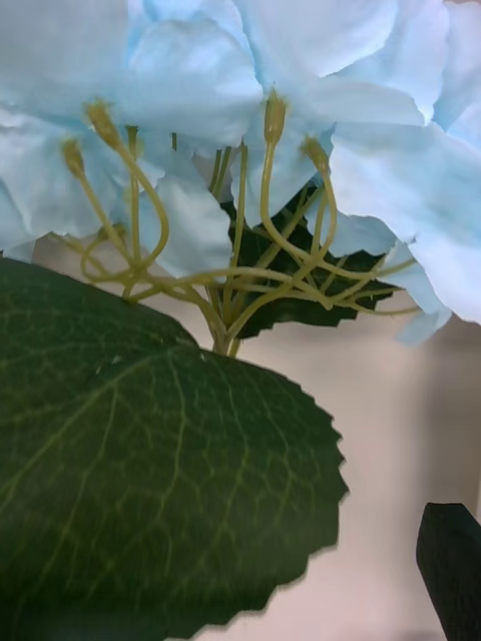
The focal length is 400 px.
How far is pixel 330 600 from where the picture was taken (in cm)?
22.2

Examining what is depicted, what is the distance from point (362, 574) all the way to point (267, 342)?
0.145 metres

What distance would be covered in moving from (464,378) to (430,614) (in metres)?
0.145

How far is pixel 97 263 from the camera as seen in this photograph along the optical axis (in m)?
0.176

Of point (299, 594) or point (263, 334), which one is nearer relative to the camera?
point (263, 334)

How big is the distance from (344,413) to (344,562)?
93mm

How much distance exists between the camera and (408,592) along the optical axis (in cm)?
21.4

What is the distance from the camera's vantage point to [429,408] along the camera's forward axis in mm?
180

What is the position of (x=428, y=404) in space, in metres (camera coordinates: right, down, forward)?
(0.088, 0.038, 0.180)

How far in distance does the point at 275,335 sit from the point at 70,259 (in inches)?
3.87

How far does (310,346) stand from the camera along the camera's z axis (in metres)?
0.177

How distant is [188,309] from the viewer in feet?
0.588

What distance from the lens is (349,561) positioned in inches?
8.35

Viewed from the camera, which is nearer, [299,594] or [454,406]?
[454,406]

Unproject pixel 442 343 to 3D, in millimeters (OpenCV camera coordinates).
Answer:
(90, 9, 170)

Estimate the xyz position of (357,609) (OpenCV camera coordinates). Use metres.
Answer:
(0.069, 0.164, 0.222)

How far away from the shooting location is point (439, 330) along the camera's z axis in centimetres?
16.9

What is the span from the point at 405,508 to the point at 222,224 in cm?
17.8

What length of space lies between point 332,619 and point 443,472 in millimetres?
116

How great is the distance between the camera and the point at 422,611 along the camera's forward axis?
217mm
